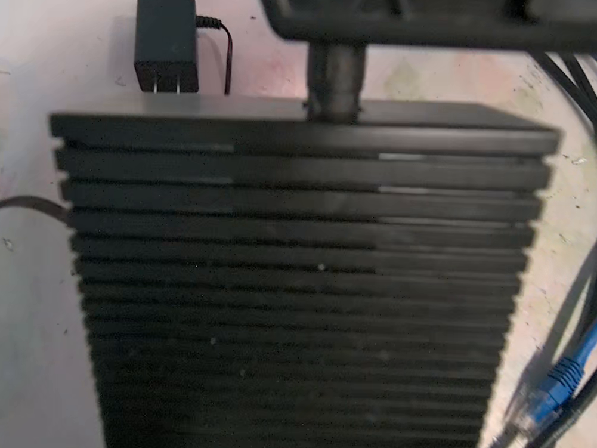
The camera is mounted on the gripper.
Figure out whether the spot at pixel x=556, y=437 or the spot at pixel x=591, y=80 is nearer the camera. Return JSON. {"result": "spot at pixel x=556, y=437"}
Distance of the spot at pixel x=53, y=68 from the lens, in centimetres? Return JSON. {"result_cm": 23.5}
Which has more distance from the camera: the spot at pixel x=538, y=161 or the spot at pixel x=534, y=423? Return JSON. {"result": "spot at pixel x=534, y=423"}
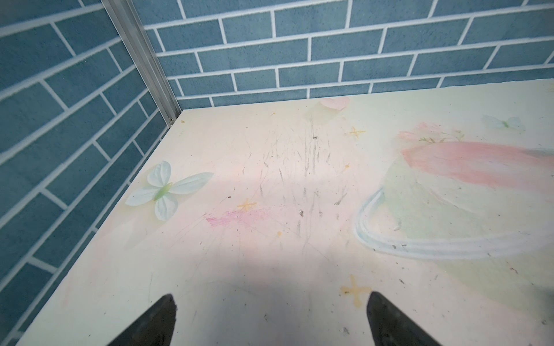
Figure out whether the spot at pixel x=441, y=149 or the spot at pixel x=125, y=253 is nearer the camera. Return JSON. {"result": "spot at pixel x=125, y=253"}
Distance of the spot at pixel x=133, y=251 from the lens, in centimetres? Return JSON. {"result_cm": 21.6}
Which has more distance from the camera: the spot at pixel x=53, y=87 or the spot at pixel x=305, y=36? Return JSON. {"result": "spot at pixel x=305, y=36"}
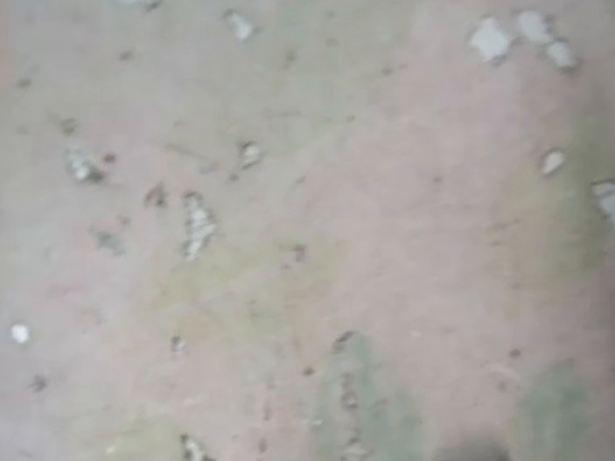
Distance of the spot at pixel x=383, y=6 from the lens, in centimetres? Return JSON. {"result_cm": 11.6}
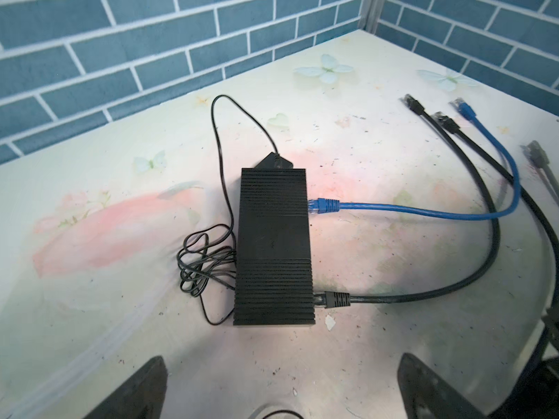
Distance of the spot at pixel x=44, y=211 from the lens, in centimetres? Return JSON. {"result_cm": 27.3}
